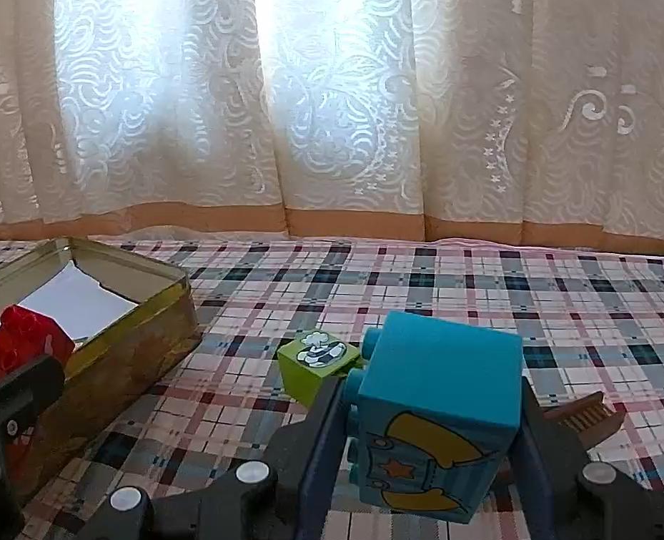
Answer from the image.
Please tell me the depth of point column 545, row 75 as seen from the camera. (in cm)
34.2 centimeters.
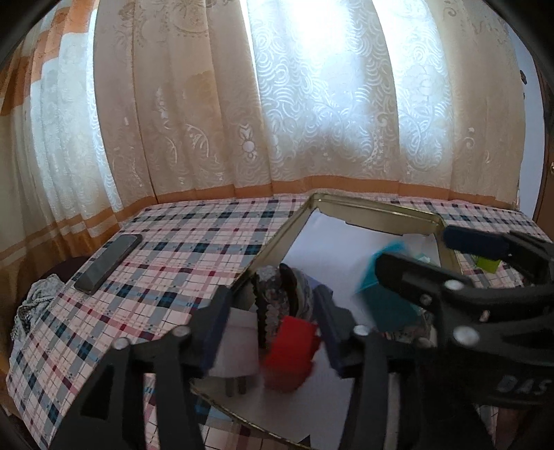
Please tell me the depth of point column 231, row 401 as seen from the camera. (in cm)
11.7 centimeters.
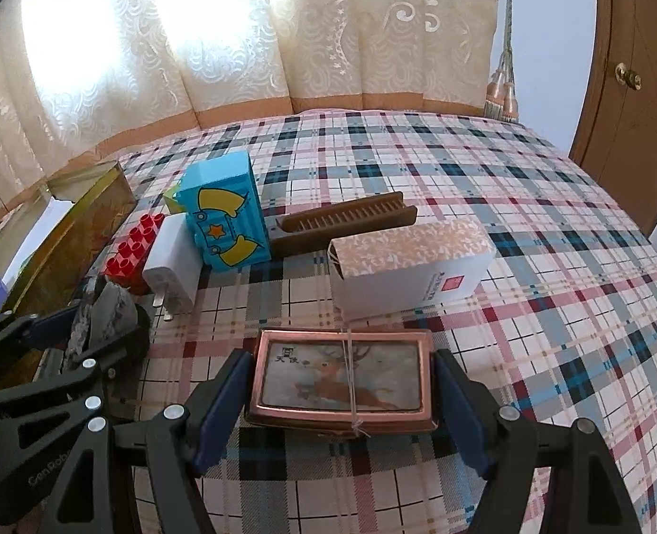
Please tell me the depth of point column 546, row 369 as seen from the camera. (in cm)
11.6 centimeters.
